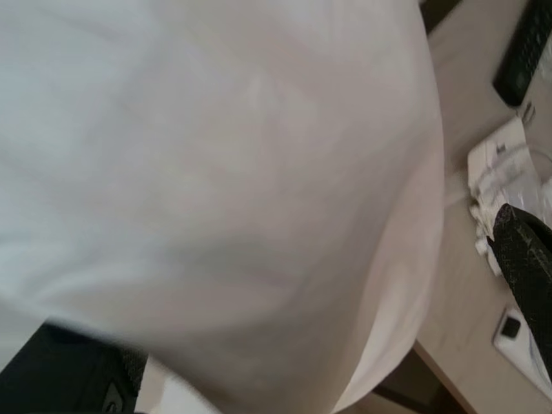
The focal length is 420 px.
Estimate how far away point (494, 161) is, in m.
0.470
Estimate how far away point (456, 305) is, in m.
0.455
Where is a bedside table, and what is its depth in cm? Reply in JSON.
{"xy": [476, 309], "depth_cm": 47.2}
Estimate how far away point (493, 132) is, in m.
0.492
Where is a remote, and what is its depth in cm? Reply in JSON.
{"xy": [525, 51], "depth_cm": 50.2}
